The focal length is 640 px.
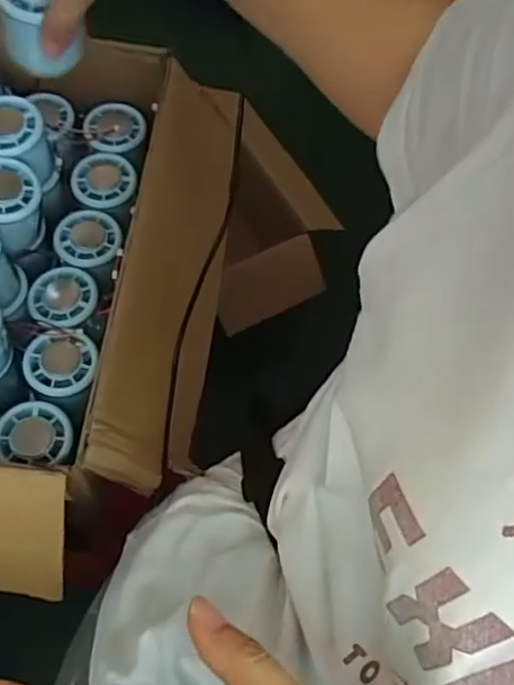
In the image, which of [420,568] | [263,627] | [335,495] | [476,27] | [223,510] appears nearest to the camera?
[420,568]

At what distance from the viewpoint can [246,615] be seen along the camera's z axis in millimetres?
351

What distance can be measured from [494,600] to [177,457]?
0.309 metres

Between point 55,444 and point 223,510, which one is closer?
point 223,510

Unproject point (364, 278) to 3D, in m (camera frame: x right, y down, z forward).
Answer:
(0.042, -0.025, 0.261)

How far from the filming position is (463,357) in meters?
0.202

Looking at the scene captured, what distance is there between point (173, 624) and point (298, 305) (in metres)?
0.795

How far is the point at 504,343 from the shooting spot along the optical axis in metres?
0.190

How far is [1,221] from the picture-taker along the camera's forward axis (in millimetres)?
474

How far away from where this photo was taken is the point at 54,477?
401 millimetres

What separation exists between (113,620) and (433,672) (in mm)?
236

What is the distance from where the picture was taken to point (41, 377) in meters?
0.477

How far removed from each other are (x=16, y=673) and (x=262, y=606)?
0.801m

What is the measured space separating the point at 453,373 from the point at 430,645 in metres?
0.094

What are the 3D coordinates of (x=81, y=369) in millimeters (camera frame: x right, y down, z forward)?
(-136, 21, 484)

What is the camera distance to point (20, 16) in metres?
0.395

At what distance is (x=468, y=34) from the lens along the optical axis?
27.1 centimetres

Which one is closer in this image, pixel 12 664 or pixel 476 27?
pixel 476 27

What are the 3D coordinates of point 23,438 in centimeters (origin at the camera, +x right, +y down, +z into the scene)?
(-17.2, 7.0, 45.5)

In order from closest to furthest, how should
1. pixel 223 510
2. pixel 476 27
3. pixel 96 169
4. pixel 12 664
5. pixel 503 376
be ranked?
pixel 503 376 < pixel 476 27 < pixel 223 510 < pixel 96 169 < pixel 12 664

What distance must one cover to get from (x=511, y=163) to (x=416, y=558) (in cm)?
12.8

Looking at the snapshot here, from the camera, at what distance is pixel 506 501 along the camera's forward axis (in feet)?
0.625

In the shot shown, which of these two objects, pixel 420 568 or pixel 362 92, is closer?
pixel 420 568
